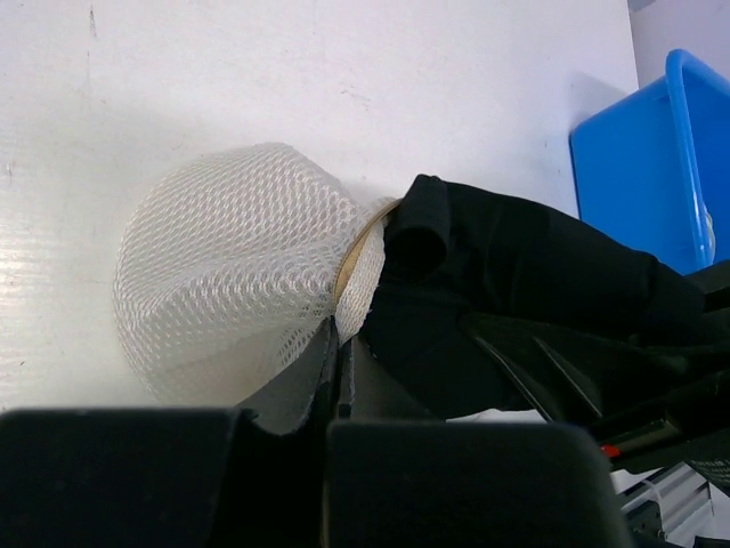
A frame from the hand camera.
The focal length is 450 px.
The real-world distance between pixel (x=242, y=333) and pixel (x=432, y=155) is approximately 27.3 cm.
The real-world distance between pixel (x=163, y=31) and pixel (x=189, y=218) is approximately 14.4 cm.
The real-world distance between pixel (x=684, y=62) and pixel (x=671, y=445) is approximately 41.8 cm.
The z-distance from the camera to pixel (x=163, y=31) is 25.9 cm.
As far as I can tell, pixel (x=422, y=136) is 38.0 cm from the camera.
Measured from the camera, pixel (x=684, y=62) is 43.2 cm away.
Pixel (x=671, y=445) is at a depth of 18.5 cm.
